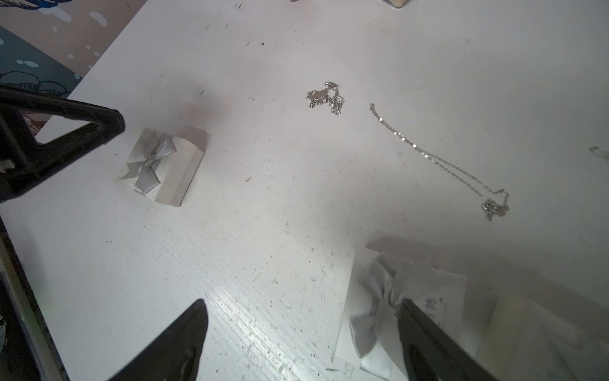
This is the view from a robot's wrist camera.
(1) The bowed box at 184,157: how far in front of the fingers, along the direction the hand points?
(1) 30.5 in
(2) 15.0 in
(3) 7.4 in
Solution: 3
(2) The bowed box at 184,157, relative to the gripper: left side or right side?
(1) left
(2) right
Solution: 1
